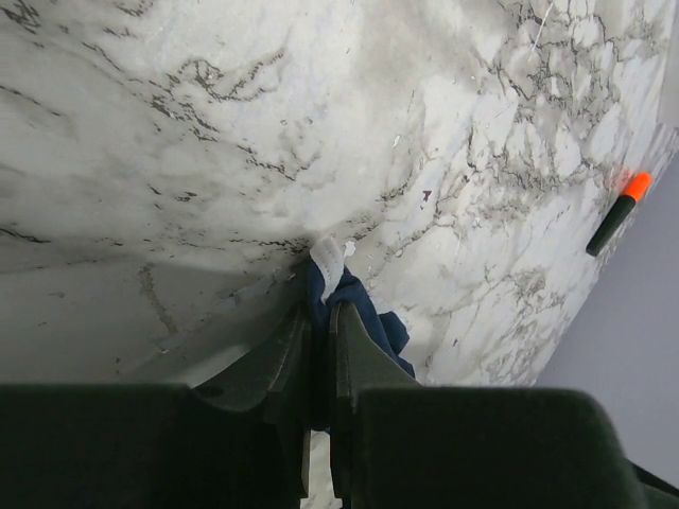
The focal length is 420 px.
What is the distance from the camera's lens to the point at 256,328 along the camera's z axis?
14.4cm

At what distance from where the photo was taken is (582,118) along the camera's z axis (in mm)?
275

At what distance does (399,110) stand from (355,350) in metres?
0.089

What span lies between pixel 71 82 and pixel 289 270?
0.082 metres

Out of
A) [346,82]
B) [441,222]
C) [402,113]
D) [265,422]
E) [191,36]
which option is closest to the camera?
[265,422]

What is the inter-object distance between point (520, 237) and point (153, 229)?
0.849 feet

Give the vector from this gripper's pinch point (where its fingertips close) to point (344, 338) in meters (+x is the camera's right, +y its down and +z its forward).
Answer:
(0.007, 0.001, -0.044)

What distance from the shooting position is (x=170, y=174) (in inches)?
3.87

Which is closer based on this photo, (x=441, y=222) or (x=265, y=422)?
(x=265, y=422)

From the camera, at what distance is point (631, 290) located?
2.100ft

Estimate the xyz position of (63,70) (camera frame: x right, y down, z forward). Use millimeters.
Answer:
(-51, -35, 76)

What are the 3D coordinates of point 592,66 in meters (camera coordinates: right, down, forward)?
(0.149, -0.116, 0.246)

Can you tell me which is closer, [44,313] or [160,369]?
[44,313]

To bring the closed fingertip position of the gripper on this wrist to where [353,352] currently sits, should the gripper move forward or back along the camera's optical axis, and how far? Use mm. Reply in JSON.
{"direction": "back", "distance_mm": 54}

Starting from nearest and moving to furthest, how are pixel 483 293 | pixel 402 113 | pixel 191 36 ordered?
1. pixel 191 36
2. pixel 402 113
3. pixel 483 293

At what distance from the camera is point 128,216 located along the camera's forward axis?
0.096 metres

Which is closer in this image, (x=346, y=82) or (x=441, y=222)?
(x=346, y=82)

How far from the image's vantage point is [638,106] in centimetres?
35.7

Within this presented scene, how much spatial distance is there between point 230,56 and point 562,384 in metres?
0.739

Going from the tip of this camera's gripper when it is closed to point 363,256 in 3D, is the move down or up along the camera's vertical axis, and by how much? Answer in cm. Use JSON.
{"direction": "up", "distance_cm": 2.0}

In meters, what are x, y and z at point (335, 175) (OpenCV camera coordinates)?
(-0.002, -0.028, 0.138)

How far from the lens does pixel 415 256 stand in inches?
7.90

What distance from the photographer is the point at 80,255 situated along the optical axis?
0.092 m

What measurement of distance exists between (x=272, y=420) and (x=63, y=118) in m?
0.069

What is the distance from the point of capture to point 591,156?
327 millimetres

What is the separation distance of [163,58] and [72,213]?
0.038 m

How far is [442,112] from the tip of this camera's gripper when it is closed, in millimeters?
90
